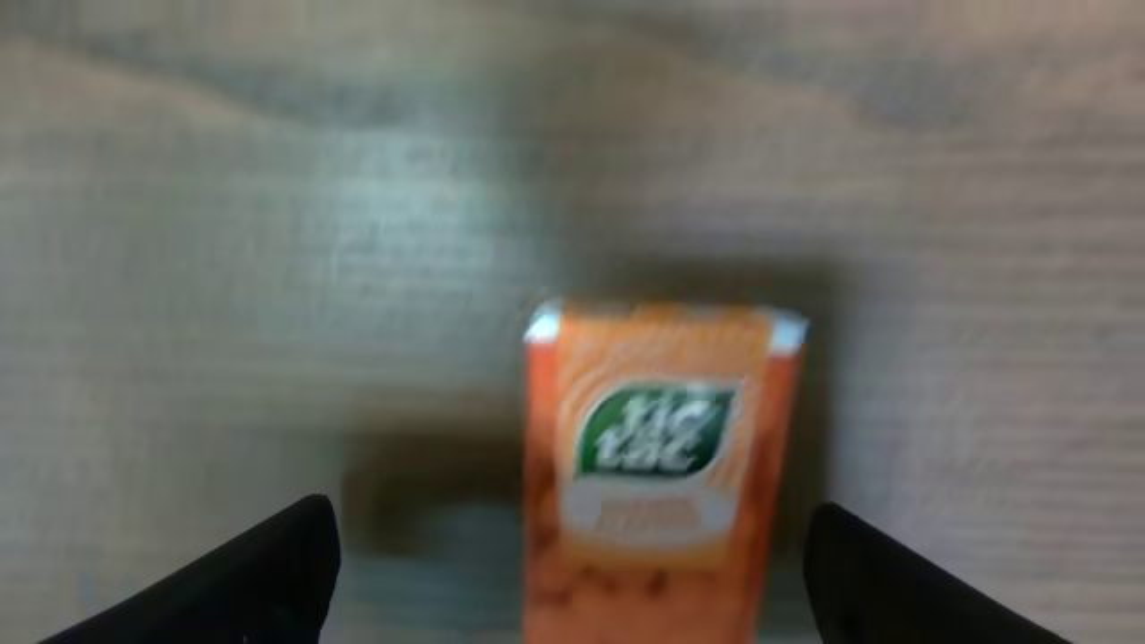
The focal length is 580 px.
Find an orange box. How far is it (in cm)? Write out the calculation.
Position in the image: (662, 381)
Edges: (526, 472), (778, 476)
Apparent size = sqrt((778 - 526)**2 + (476 - 472)**2) = 252 px
True size ~ 3.7 cm
Depth = focal length * true size / apparent size = 580 * 3.7 / 252 = 8.5 cm
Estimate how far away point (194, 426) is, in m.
0.10
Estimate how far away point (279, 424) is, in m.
0.10
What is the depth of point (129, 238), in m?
0.09
